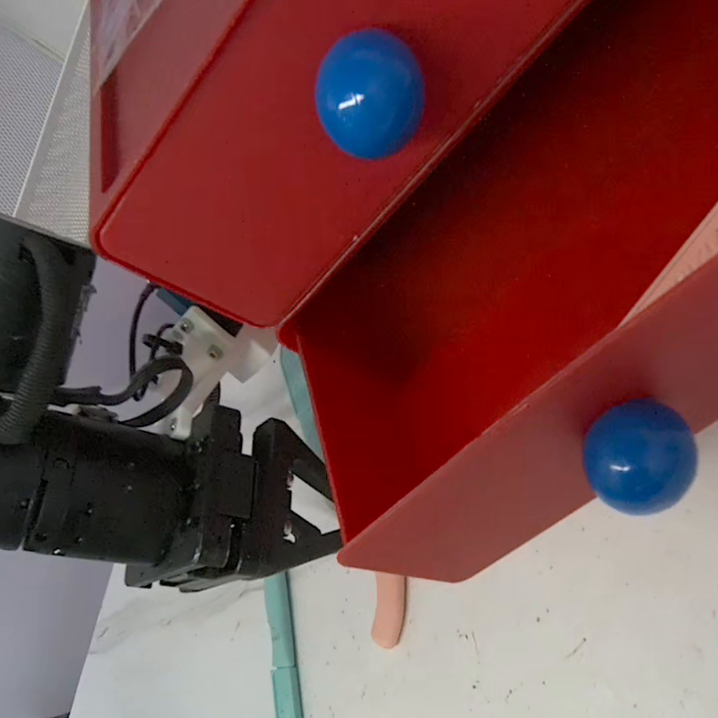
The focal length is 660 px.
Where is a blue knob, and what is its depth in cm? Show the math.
Pixel: (371, 83)
Opposite edges: (315, 94), (424, 94)
Size in the image = 424 - 315 = 109 px
Real size ≈ 3.0 cm
Depth = focal length × real size / size in the image = 660 × 3.0 / 109 = 18.2 cm
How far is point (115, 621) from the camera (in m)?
0.613
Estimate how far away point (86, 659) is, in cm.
68.6
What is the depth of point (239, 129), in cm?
19.5
